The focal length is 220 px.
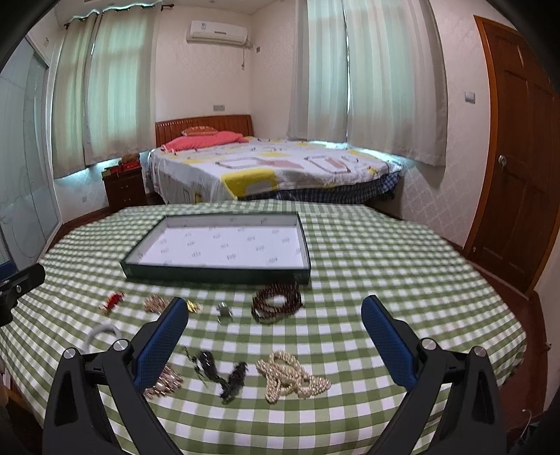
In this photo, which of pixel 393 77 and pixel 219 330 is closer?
pixel 219 330

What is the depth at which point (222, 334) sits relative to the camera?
0.241 m

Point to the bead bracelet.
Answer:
(277, 303)

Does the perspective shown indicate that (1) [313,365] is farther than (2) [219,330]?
No

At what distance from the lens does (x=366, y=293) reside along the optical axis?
0.298m

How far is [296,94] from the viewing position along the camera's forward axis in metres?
1.855

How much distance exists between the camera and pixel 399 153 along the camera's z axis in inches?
51.85

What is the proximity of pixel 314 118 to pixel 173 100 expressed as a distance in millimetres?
1732

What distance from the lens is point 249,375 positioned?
193 millimetres

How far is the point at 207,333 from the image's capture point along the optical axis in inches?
9.49

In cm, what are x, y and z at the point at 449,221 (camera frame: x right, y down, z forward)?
(133.2, -14.3, 120.6)

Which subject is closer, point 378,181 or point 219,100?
point 378,181

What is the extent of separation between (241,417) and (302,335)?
0.123 m

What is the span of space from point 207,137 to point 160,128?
0.659 meters

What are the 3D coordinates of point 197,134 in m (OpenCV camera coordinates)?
(-0.837, -1.174, 2.070)

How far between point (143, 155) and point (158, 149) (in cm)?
20.1

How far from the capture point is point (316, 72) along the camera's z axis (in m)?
1.561

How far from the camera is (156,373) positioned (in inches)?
2.62
